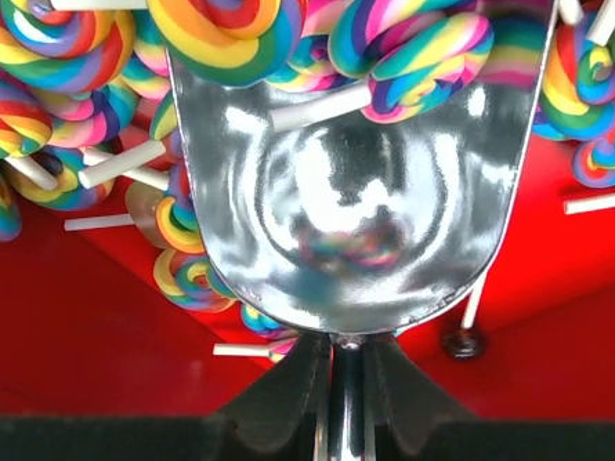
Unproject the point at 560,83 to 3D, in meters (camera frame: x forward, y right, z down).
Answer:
(0.107, 0.051, -0.030)

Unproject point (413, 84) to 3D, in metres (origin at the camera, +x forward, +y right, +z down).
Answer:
(0.091, 0.018, -0.024)

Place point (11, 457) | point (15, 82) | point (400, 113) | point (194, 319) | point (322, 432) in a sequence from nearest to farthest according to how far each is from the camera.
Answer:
1. point (11, 457)
2. point (322, 432)
3. point (400, 113)
4. point (15, 82)
5. point (194, 319)

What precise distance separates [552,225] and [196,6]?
0.367ft

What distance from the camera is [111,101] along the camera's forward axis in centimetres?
12.2

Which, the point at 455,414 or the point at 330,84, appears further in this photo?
the point at 330,84

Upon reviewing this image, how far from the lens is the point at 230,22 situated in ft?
0.29

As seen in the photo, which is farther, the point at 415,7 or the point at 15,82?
the point at 15,82

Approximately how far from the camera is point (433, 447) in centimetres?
3.3

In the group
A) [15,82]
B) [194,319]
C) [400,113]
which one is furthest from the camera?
[194,319]

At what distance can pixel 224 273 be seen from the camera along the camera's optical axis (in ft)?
0.35

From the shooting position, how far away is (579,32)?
0.10m

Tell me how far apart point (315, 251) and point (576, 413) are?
0.10m

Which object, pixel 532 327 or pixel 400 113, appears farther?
pixel 532 327

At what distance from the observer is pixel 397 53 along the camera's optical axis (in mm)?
90

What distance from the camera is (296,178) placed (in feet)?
0.34

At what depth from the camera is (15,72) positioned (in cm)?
11.2

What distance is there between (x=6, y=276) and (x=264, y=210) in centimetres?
8.5

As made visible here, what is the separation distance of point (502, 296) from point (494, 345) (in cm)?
1.8

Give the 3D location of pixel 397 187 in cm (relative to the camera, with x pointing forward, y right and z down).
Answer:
(10.1, 1.7, -0.8)

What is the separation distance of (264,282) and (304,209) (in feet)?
0.05

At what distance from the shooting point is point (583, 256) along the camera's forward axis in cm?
15.6
